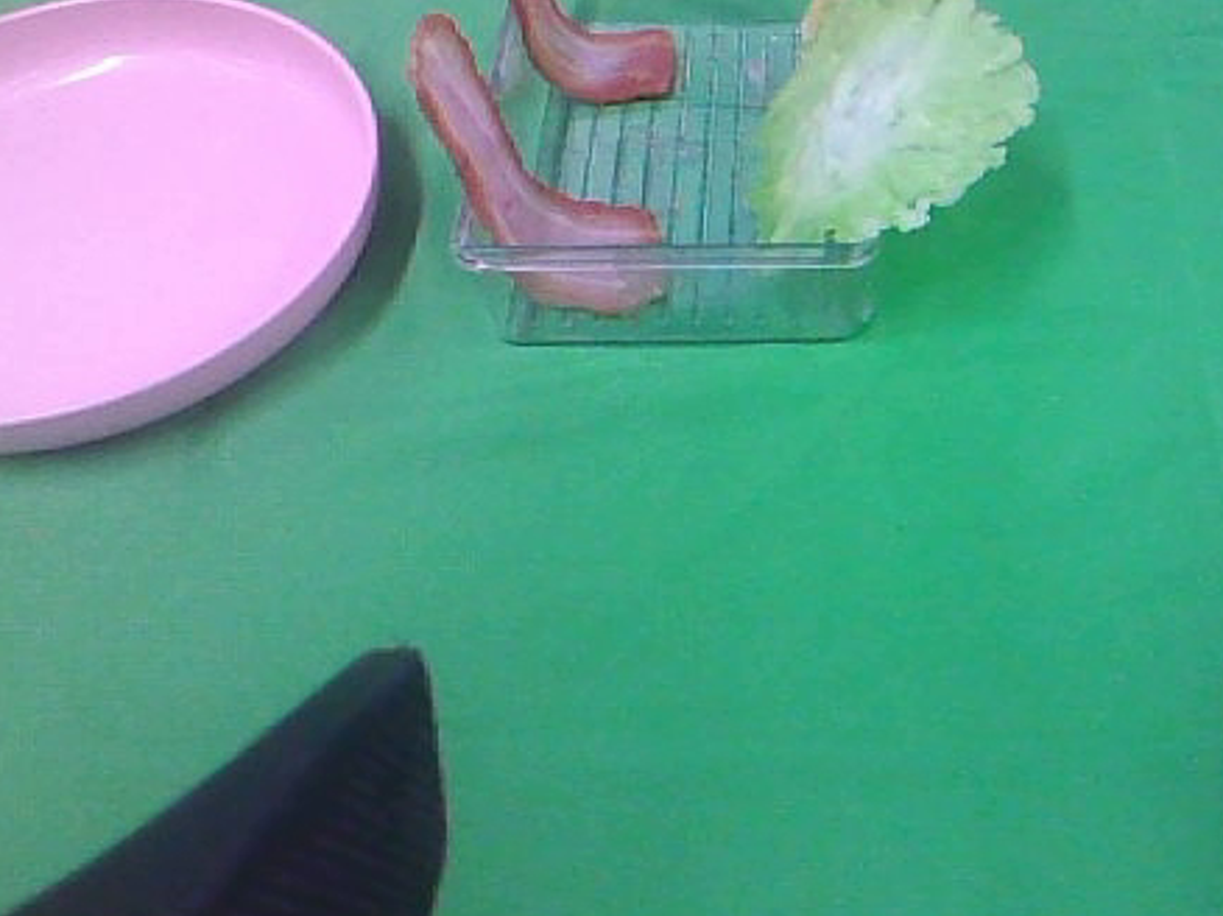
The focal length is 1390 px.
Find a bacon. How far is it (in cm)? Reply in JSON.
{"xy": [615, 65], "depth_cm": 53.6}
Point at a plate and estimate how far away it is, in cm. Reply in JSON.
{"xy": [152, 163], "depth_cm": 50.7}
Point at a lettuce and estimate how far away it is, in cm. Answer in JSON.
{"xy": [908, 93], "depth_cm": 45.1}
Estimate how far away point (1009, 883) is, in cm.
34.4
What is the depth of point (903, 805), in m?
0.357
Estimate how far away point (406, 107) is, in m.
0.536
